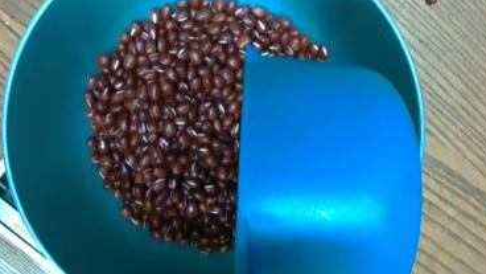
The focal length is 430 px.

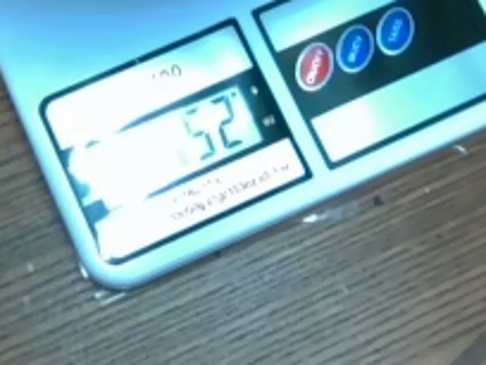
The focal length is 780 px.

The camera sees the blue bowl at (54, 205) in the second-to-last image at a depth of 0.19 m.
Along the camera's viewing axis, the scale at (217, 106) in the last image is 0.24 m out.
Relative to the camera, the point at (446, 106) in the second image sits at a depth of 0.25 m.
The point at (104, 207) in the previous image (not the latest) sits 0.21 m from the camera.
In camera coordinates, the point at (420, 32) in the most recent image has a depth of 0.25 m.
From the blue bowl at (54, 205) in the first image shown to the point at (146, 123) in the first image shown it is 0.06 m.
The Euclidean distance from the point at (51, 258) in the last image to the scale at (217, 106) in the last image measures 0.07 m.
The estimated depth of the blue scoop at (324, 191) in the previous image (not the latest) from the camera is 0.09 m.
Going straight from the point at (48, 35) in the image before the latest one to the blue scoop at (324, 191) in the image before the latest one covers 0.13 m.
